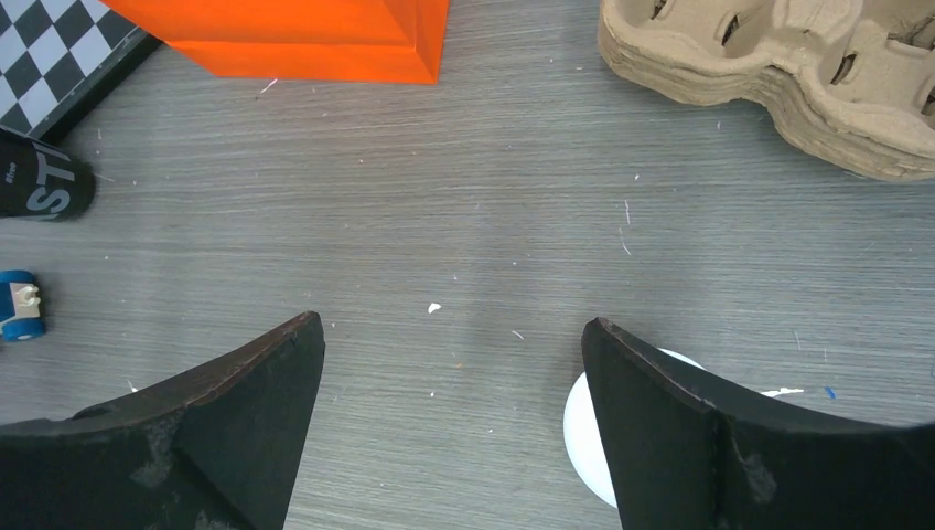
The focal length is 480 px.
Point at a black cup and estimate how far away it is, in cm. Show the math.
Pixel: (46, 179)
Edge pixels: (48, 145), (48, 220)
Apparent size = 220 - 145 = 75 px
Real size ≈ 6.4 cm
Distance = focal length · real size / apparent size = 480 · 6.4 / 75 = 41.0 cm
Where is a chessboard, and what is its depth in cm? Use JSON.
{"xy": [73, 46], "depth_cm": 43.6}
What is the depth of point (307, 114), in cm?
39.7
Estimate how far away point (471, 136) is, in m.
0.361
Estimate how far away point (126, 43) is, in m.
0.422
